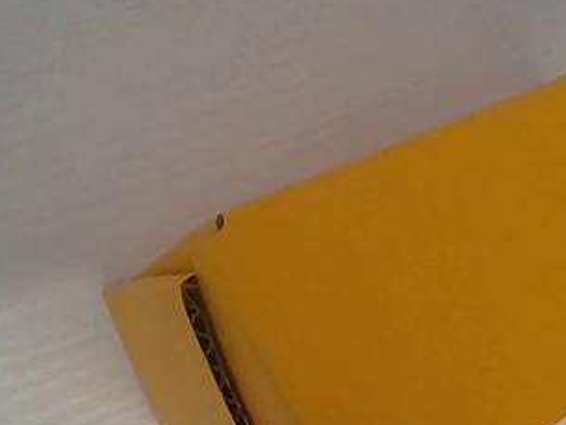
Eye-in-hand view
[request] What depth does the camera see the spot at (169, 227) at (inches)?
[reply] 7.5
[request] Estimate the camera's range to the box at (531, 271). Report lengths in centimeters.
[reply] 9.0
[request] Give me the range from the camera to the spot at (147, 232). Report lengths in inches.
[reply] 7.4
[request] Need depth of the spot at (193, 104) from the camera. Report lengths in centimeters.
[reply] 19.4
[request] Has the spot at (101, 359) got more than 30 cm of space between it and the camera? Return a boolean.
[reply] false
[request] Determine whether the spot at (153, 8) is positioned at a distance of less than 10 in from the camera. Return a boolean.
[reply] true
